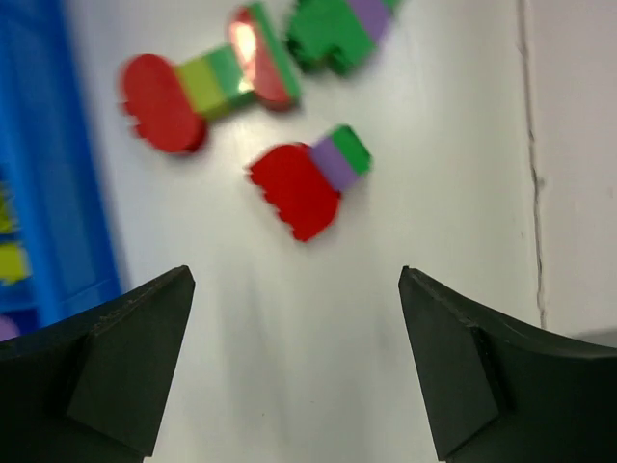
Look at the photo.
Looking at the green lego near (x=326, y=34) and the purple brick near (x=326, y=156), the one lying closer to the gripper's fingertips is the purple brick.
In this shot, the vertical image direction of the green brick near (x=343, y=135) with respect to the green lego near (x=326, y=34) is down.
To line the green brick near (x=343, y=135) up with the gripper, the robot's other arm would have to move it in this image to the left.
